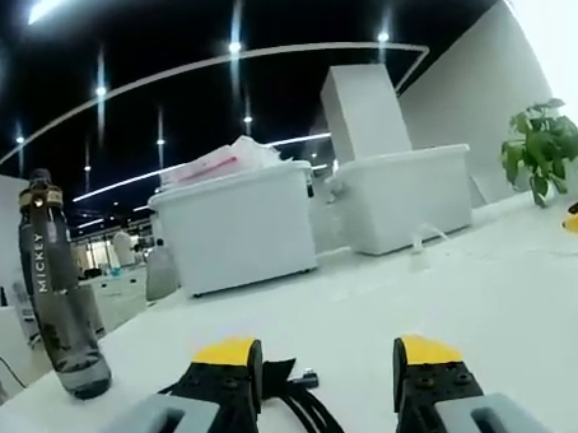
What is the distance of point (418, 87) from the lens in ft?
11.461

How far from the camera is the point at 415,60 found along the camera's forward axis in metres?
3.079

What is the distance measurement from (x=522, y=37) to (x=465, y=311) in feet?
9.398

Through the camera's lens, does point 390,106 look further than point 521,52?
Yes

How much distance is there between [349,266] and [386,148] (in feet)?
8.400

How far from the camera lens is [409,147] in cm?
285.6

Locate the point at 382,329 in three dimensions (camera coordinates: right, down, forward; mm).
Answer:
(95, 120, 252)

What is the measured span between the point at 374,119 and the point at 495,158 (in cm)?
150.4

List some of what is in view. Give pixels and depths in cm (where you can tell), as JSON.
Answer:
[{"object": "dark water bottle", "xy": [59, 294]}, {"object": "potted plant", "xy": [555, 154], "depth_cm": 45.3}]

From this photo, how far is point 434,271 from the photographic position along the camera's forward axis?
0.384 m

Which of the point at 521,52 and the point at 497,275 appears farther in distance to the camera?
the point at 521,52

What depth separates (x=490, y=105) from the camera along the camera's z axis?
213.5cm

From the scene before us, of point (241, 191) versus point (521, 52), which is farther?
point (521, 52)

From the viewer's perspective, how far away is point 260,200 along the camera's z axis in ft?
2.130

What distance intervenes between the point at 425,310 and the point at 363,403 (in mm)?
156

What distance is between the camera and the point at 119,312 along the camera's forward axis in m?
2.210

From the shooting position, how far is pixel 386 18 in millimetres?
2230

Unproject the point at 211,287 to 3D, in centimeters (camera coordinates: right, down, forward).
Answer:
(-20.3, 18.1, 66.1)
